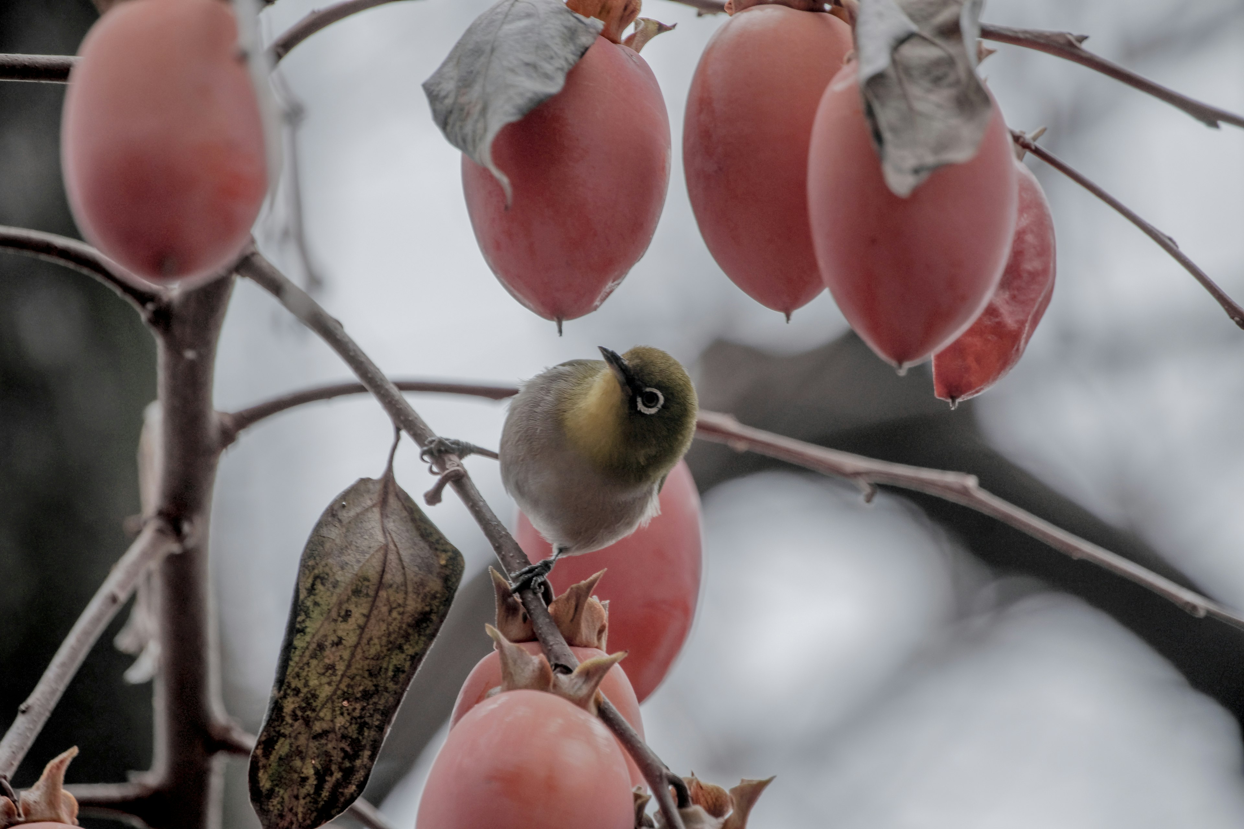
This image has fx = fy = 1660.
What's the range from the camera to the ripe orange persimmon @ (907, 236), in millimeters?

Approximately 355 mm

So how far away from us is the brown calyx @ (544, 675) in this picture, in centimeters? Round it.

Approximately 39 cm

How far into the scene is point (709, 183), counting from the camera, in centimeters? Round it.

Approximately 41 cm

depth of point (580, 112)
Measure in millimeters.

Approximately 401 mm

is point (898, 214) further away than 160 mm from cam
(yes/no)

Yes

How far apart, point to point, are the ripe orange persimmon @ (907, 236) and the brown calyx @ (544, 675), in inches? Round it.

Approximately 5 in

